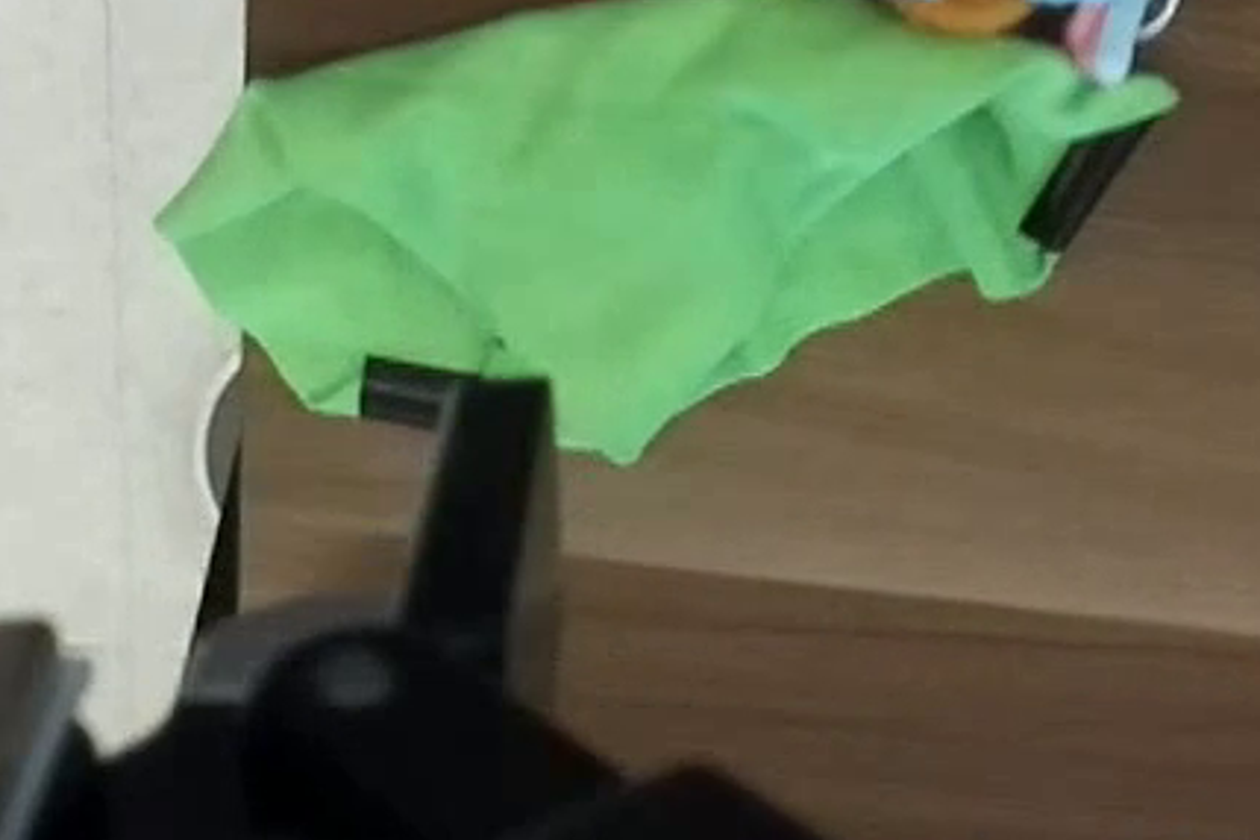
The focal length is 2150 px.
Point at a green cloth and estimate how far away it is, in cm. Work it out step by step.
Position in the image: (583, 195)
Edge pixels: (236, 324), (1163, 85)
Span in pixels = sqrt((1163 - 236)^2 + (324 - 85)^2) = 957 px
True span ≈ 26.7 cm
Distance from the camera = focal length * true span / span in pixels = 2150 * 26.7 / 957 = 60.0 cm
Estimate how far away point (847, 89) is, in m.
0.533
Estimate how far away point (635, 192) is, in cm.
55.3
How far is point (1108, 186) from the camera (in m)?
0.559
